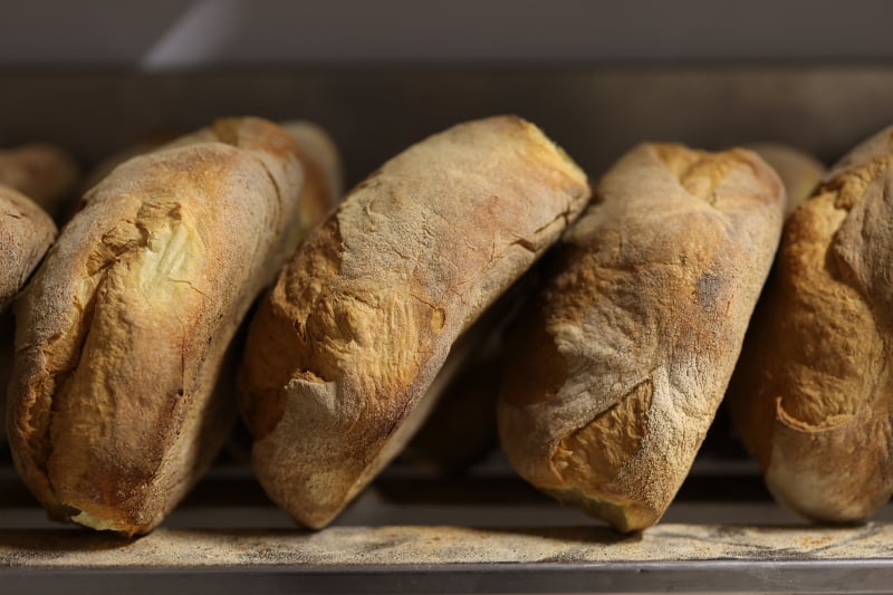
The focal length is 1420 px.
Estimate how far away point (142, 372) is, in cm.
78.7
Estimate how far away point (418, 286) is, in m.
0.82
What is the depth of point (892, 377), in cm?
85.3
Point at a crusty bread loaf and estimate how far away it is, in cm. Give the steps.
Position in the image: (149, 323)
Endpoints: (58, 514), (246, 118)
Apparent size = √((246 − 58)² + (514 − 118)²) = 438 px
True size ≈ 25.0 cm
Depth = focal length × true size / apparent size = 1420 × 25.0 / 438 = 81.1 cm
